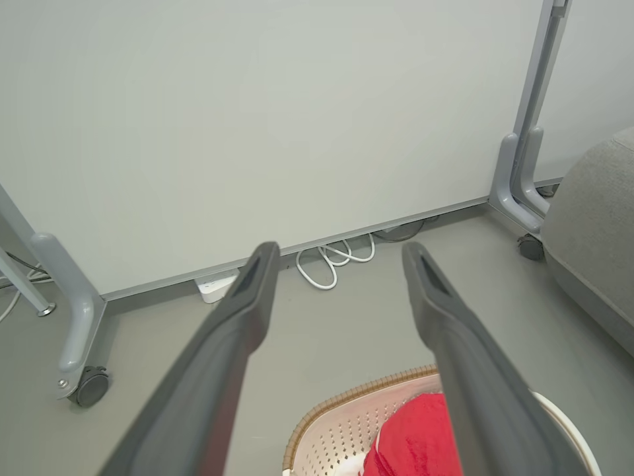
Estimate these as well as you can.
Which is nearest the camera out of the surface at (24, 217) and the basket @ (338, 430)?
The basket @ (338, 430).
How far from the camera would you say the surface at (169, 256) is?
67.1 centimetres.
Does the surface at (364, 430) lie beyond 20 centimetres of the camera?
Yes.
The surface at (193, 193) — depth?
60.3 centimetres.
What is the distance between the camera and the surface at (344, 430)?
41.4 centimetres.
